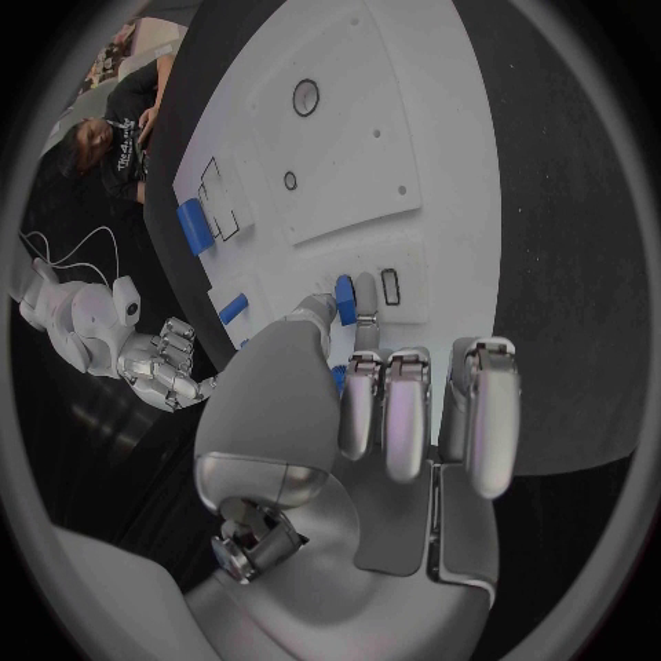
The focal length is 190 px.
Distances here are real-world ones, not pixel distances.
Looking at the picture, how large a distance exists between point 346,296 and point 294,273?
0.072m

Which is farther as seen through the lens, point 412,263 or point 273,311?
point 273,311

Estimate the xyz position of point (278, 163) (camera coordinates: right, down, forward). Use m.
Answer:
(-0.043, -0.105, 0.121)

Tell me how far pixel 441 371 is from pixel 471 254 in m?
0.088

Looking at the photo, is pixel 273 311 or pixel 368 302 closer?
pixel 368 302

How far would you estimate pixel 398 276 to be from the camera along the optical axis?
0.123 meters

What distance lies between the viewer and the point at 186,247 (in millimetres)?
312

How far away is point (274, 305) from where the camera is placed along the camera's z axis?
0.227 metres

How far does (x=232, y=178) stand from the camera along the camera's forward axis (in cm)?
14.7

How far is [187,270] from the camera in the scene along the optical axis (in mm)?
365

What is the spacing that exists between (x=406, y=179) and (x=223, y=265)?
0.265 metres

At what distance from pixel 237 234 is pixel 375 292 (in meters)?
0.176

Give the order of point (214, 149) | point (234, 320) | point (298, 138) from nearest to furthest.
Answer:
point (298, 138) < point (214, 149) < point (234, 320)

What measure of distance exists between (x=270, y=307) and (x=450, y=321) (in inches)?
8.04

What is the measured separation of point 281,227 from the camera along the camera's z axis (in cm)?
16.2

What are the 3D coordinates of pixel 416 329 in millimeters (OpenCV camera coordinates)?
(68, 0, 145)

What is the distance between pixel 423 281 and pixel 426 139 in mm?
72

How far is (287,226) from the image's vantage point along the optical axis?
0.488 ft

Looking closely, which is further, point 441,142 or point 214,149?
point 214,149

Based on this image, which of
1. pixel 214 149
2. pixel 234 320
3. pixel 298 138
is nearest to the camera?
pixel 298 138

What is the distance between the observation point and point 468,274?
0.102m

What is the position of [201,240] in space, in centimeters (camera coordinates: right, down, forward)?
(-18.4, -9.9, 21.0)

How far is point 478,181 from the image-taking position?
0.240ft
